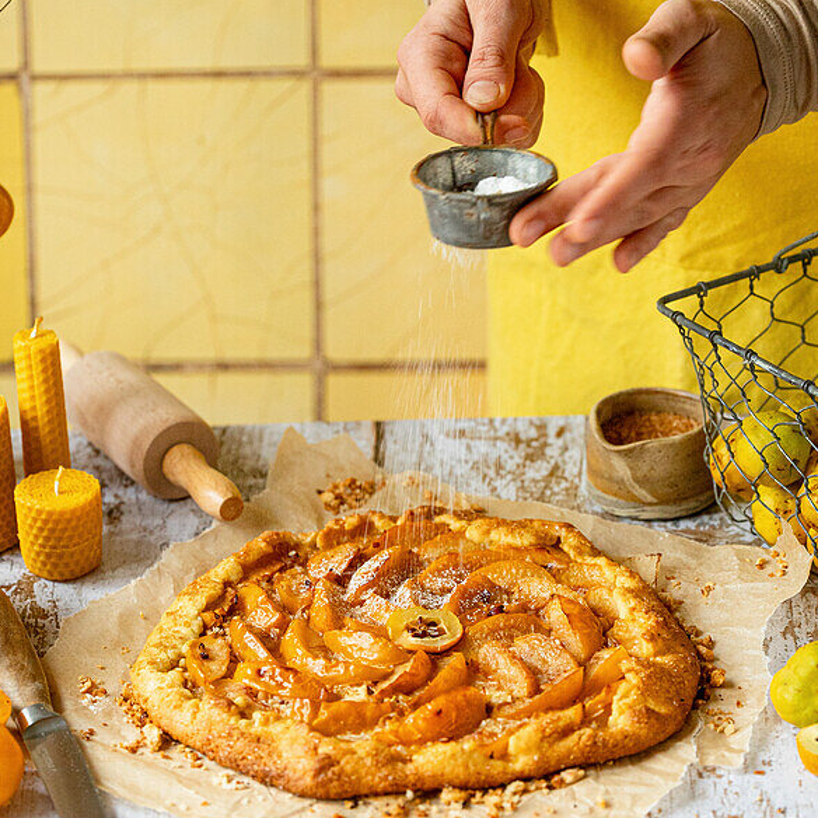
Prompt: check: width of the wooden rolling pin near (147, 430) < 3 inches? Write 1 for yes and 0 for no.
Response: 1

Prompt: How far does the camera sit from the golden pastry crust near (416, 659)?
Response: That's 42.9 inches.

Prompt: Give an estimate of the overall length of the golden pastry crust near (416, 659).
Response: around 11.3 inches

